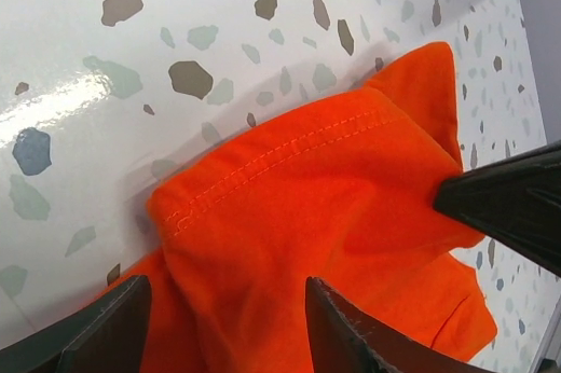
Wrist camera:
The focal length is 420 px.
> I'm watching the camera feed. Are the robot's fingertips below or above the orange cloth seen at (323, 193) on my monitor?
Below.
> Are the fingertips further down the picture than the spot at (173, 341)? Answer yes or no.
No.
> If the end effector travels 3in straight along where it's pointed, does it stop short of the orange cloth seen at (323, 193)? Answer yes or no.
No
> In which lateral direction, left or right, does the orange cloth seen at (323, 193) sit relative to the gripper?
Right.
